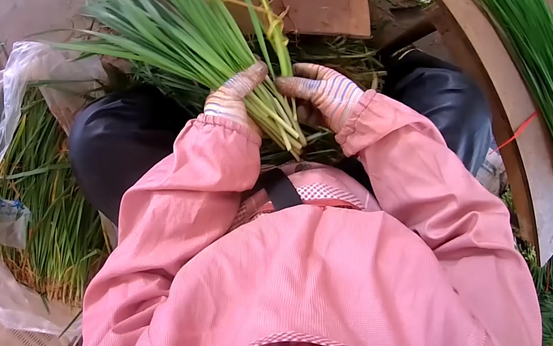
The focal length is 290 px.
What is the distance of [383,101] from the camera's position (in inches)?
11.64

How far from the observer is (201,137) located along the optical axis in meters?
0.297

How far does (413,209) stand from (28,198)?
692mm

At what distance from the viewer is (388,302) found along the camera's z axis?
173 millimetres

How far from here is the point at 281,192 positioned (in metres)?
0.331

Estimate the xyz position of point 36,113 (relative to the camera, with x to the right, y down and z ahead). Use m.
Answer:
(-0.498, -0.151, 0.436)

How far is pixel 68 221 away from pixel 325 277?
0.535 meters

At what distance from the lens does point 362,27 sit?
0.368 metres

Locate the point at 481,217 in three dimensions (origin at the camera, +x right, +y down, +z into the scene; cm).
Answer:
(20.2, 3.4, 22.2)

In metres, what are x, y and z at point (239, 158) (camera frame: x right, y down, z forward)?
(-0.039, -0.015, 0.306)

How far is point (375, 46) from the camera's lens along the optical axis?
0.678m

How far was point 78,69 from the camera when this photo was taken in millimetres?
461

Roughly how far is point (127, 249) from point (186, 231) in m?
0.065

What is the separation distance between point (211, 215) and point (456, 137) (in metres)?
0.321

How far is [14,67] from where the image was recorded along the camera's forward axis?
0.345 meters

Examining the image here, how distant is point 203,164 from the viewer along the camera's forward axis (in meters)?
0.297
